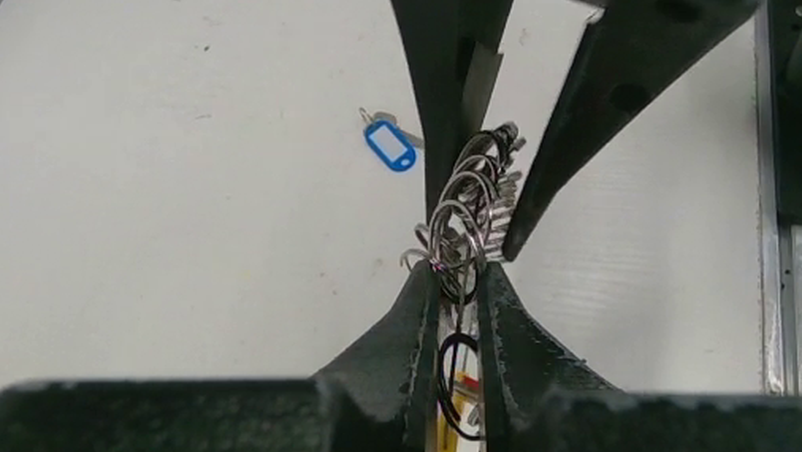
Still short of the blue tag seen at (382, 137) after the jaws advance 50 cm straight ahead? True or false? false
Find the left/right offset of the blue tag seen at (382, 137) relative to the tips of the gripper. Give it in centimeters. 6.5 cm to the left
